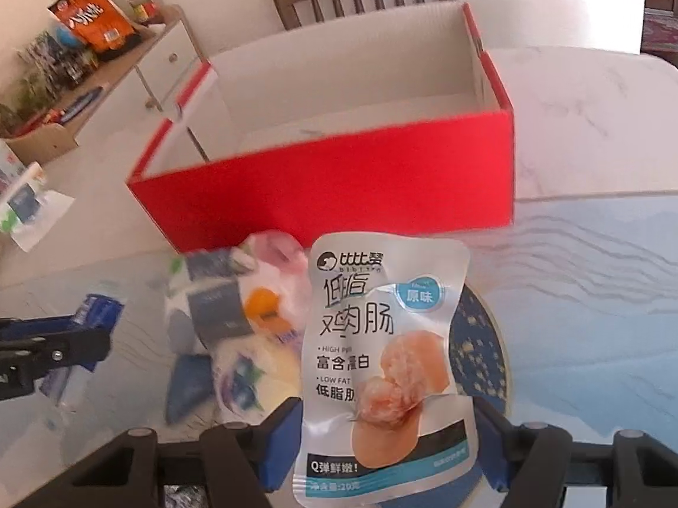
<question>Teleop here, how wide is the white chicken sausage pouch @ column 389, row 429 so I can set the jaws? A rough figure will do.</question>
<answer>Around 5 cm across.</answer>
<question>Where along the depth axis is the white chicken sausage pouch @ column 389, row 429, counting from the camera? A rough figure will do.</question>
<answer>I'd estimate 14 cm.</answer>
